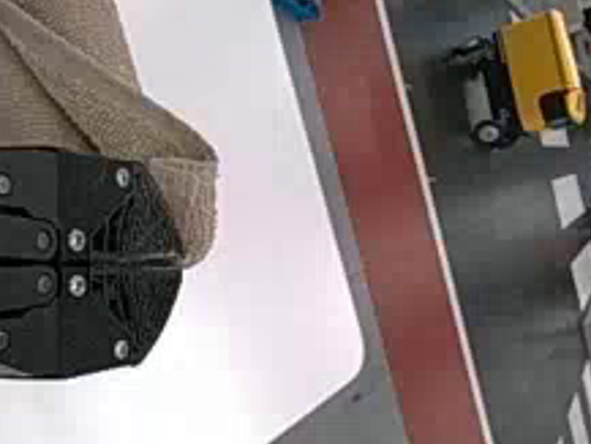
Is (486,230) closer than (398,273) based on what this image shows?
No

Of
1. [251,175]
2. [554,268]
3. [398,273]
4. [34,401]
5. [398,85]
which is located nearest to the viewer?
[34,401]

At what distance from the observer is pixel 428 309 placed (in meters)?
2.81

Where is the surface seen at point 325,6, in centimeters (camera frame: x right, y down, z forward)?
(14.0, -93.3, 263.7)

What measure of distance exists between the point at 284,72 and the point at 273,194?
14.7 centimetres

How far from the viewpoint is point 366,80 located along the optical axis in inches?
110.77

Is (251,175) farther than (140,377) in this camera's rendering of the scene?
Yes

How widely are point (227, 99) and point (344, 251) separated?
68.43 inches

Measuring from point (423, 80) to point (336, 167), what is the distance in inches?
55.74

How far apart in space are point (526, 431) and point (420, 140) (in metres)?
2.04

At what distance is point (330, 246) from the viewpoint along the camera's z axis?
2.085ft

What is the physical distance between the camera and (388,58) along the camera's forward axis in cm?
311.6

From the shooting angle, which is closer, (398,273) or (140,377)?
(140,377)

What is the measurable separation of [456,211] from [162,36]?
3150 millimetres

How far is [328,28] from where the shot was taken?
2605mm

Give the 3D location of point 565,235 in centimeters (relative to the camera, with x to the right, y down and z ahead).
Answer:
(297.1, 14.4, 618.2)

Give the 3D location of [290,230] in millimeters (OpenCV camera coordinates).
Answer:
(-3, 9, 585)

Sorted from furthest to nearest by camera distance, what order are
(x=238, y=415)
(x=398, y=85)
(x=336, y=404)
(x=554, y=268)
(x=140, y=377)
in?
(x=554, y=268)
(x=398, y=85)
(x=336, y=404)
(x=238, y=415)
(x=140, y=377)

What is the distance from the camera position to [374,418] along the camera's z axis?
7.017 feet

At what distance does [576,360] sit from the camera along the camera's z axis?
5276 millimetres

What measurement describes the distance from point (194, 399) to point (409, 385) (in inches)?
85.24

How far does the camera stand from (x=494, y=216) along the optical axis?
4108mm

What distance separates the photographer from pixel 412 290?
269.9 cm
